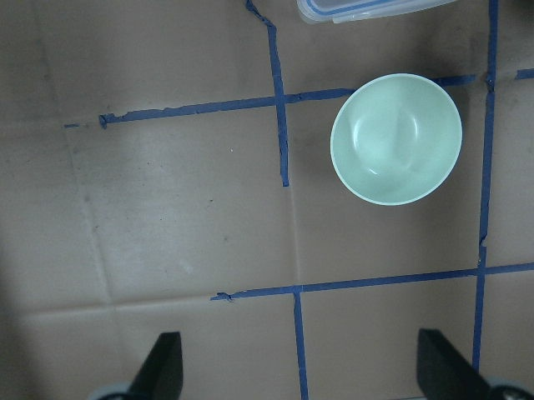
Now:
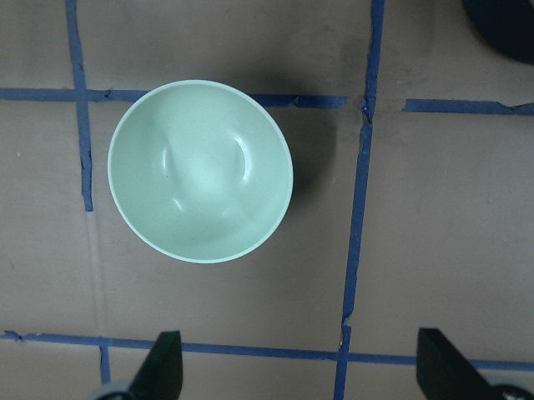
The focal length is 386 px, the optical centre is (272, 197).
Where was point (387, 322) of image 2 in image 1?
[513, 239]
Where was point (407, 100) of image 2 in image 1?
[518, 71]
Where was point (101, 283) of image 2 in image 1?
[295, 242]
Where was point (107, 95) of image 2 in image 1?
[299, 97]
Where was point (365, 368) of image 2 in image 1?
[499, 278]
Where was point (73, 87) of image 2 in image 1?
[273, 94]
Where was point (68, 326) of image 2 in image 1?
[269, 280]
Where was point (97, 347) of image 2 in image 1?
[291, 294]
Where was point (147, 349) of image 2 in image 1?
[331, 289]
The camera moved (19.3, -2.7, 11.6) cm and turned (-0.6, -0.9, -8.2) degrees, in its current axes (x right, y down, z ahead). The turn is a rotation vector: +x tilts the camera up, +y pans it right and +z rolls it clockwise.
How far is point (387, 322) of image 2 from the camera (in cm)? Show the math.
In image 1: (513, 239)
Lens distortion: small
Without the rotation = (513, 239) rotated by (0.6, 0.9, 8.2) degrees = (513, 270)
Parallax in x = 513 − 387 = 126 px
Pixels from centre = 513 − 272 = 241 px
Depth = (focal length × move right − pixels from centre × move ahead) ÷ parallax = (386 × 19.3 − 241 × 11.6) ÷ 126 = (7449.8 − 2795.6) ÷ 126 = 4654.2 ÷ 126 = 36.9 cm
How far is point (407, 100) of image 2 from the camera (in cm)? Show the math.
In image 1: (518, 71)
Lens distortion: small
Without the rotation = (518, 71) rotated by (0.6, 0.9, 8.2) degrees = (543, 103)
Parallax in x = 543 − 407 = 136 px
Pixels from centre = 543 − 272 = 271 px
Depth = (focal length × move right − pixels from centre × move ahead) ÷ parallax = (386 × 19.3 − 271 × 11.6) ÷ 136 = (7449.8 − 3143.6) ÷ 136 = 4306.2 ÷ 136 = 31.7 cm
